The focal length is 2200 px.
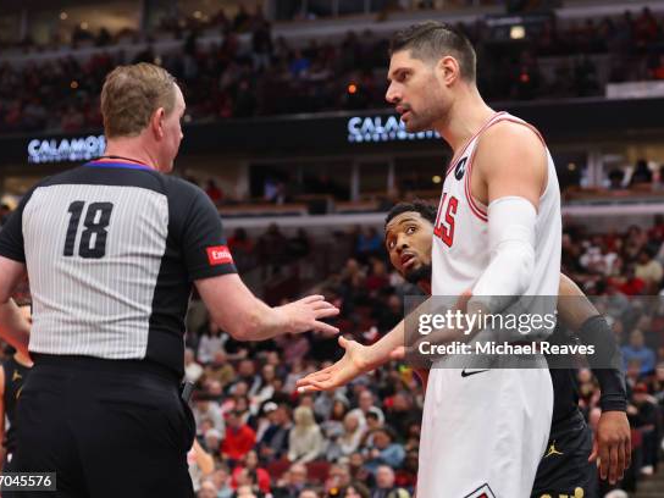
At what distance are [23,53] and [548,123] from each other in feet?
88.8

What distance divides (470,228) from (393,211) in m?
2.18

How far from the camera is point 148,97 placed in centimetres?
745

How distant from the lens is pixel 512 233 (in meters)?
6.90

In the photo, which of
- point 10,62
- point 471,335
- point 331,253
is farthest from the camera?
point 10,62

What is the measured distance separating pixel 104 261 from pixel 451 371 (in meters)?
1.29

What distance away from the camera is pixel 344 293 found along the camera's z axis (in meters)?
44.1

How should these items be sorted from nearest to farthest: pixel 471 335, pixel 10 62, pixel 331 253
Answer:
pixel 471 335, pixel 331 253, pixel 10 62

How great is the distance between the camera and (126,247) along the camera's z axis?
23.6ft

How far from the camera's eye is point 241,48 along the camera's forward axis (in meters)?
66.2

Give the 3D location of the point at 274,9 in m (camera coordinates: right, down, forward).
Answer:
(-1.87, -7.75, 71.07)

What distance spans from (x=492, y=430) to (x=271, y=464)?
23.5m

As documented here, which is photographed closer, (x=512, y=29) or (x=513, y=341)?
(x=513, y=341)

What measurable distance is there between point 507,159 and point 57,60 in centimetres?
6474

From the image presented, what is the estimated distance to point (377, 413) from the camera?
99.9 feet

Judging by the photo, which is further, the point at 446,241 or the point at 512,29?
the point at 512,29

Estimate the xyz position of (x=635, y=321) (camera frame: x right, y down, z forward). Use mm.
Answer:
(4545, 1088, 32927)

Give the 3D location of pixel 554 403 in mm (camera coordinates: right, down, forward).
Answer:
(898, 622, 8857)

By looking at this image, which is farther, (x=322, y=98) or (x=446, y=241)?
(x=322, y=98)

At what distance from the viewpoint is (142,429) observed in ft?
23.1

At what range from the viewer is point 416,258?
31.0ft

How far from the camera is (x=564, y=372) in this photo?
8842mm

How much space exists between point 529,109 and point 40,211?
44830 mm
